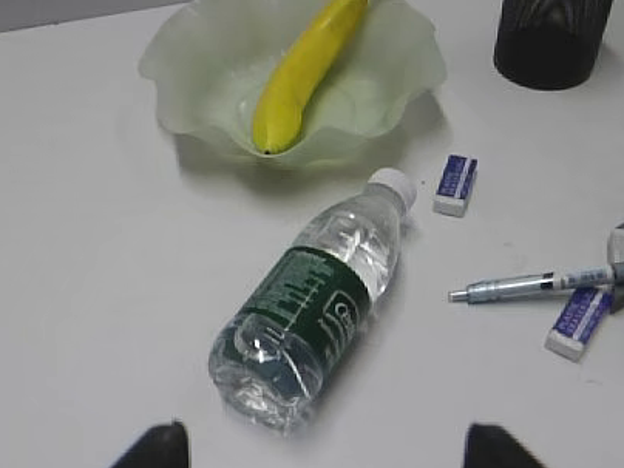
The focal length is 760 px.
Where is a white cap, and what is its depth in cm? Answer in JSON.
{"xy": [390, 178], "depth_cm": 44.5}
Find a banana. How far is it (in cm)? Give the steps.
Location: (277, 124)
Edge pixels: (295, 43), (332, 62)
Apparent size = √((332 - 295)² + (62 - 43)²) = 42 px
Actual size ≈ 3.1 cm
Distance from the camera = focal length · actual size / apparent size = 760 · 3.1 / 42 = 56.1 cm
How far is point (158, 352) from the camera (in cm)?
43.7
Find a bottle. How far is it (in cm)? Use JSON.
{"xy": [277, 352], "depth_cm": 35.5}
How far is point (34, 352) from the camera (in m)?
0.440
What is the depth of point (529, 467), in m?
0.101
